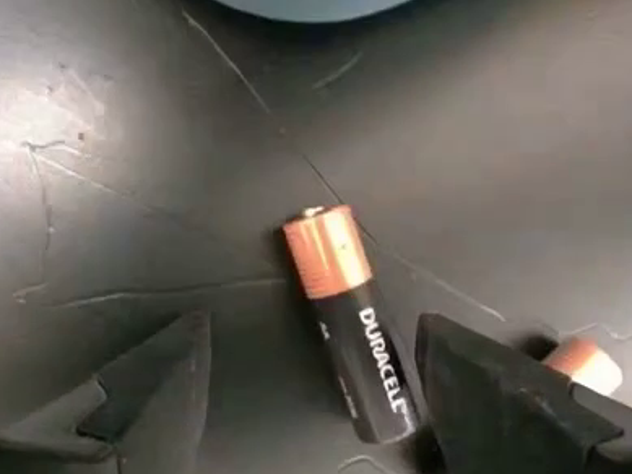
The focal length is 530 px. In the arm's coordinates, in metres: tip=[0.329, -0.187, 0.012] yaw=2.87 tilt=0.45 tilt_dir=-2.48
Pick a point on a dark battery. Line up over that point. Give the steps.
Dark battery: pixel (330, 258)
Going straight down, the gripper lands at: (308, 331)
Offset right in the picture ≈ 0.003 m
Offset up in the picture ≈ 0.016 m
Picture right, in the arm's axes = (cos(yaw), sin(yaw)) = (cos(2.87), sin(2.87)) = (-0.963, 0.268)
Picture up, in the arm's axes = (-sin(yaw), cos(yaw)) = (-0.268, -0.963)
Move = offset right · picture right + offset up · picture up = 0.003 · (-0.963, 0.268) + 0.016 · (-0.268, -0.963) = (-0.007, -0.015) m
Goal = tip + move = (0.329, -0.187) + (-0.007, -0.015) = (0.322, -0.202) m
Length of the move = √((-0.007)² + (-0.015)²) = 0.017 m
Already lined up (within 0.02 m)? 0.017 < 0.02, so yes
